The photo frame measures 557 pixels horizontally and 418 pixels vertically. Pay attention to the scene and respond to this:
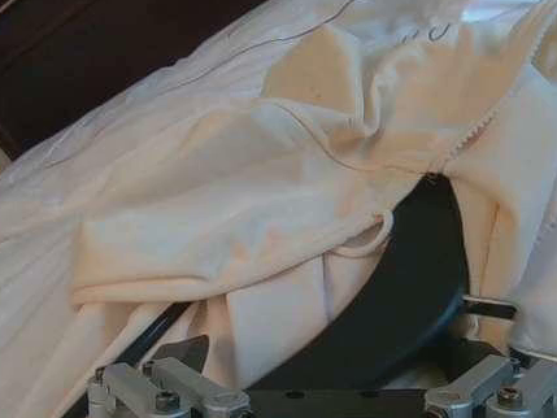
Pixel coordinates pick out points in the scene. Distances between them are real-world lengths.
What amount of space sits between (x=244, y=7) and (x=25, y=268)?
1224 mm

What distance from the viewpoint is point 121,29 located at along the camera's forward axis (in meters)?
1.732

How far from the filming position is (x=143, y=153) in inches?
26.33

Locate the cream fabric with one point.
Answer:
[305, 182]

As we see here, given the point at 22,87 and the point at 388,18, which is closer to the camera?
the point at 388,18

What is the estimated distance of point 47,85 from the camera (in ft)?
6.256

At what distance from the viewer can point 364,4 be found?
65.6 centimetres

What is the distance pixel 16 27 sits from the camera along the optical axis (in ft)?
5.953

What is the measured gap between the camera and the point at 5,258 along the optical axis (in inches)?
27.20

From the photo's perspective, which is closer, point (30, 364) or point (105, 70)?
point (30, 364)

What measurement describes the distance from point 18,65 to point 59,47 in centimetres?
19.6

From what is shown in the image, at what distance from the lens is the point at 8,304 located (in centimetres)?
52.4

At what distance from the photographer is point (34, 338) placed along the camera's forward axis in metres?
0.403

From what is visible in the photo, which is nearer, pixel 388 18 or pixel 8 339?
pixel 8 339

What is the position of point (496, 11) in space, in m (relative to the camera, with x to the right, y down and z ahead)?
(0.198, -0.179, 0.462)

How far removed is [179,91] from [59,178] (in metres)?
0.254

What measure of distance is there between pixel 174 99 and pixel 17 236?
312mm

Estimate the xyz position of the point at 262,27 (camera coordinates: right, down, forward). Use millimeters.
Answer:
(-24, -281, 807)
